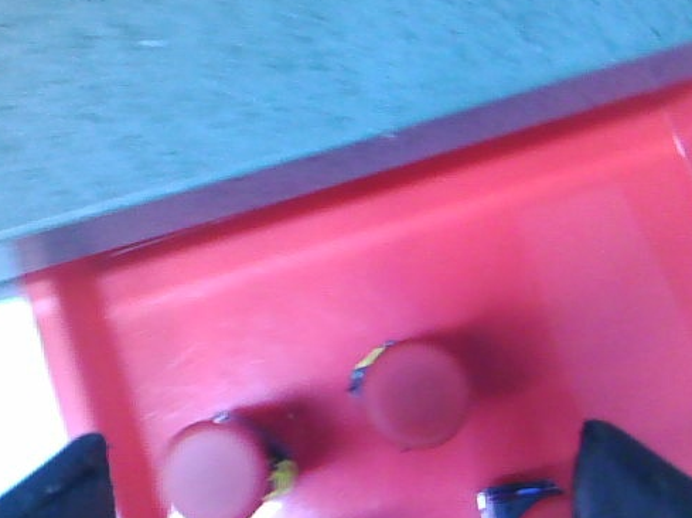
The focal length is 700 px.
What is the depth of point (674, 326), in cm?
32.1
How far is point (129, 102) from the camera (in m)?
0.24
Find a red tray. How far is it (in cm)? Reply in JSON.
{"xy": [600, 258], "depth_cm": 32.6}
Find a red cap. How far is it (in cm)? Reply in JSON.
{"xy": [217, 469], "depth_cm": 23.7}
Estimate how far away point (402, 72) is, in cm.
24.4
